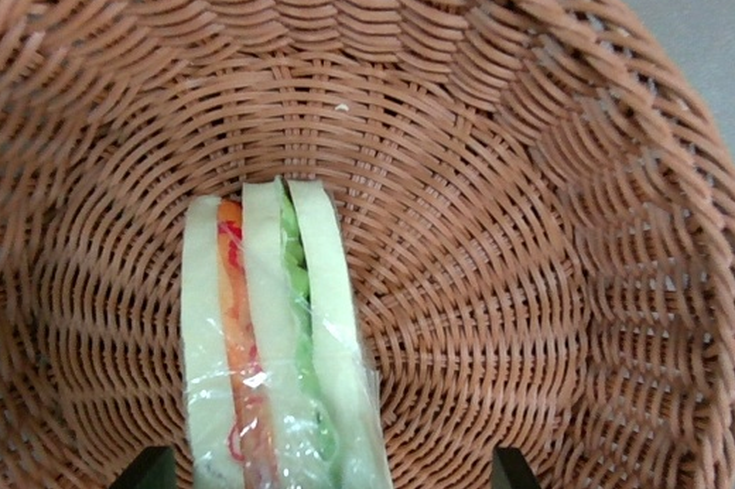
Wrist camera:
The basket at (533,181), left or right of the fingertips, and how much? Answer in cm. Use signs: + is right.
=> 7
in my own camera frame should I move up or down so I'm pointing straight at the basket at (533,181)
=> up
Still short of the basket at (533,181) after the jaws advance 6 centimetres straight ahead?
=> No
